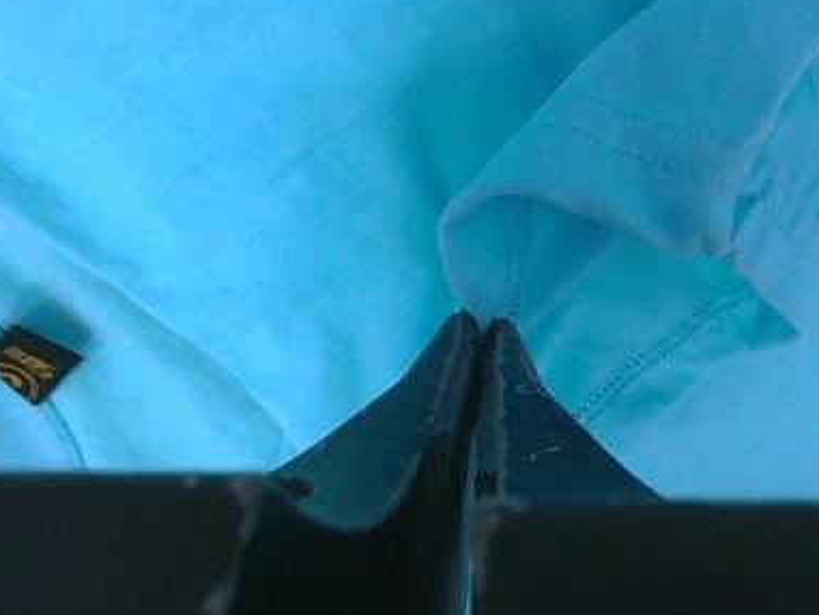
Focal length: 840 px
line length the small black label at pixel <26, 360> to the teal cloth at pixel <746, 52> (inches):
6.2
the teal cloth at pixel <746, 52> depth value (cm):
15.4
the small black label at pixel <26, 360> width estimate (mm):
15
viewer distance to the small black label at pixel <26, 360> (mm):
173
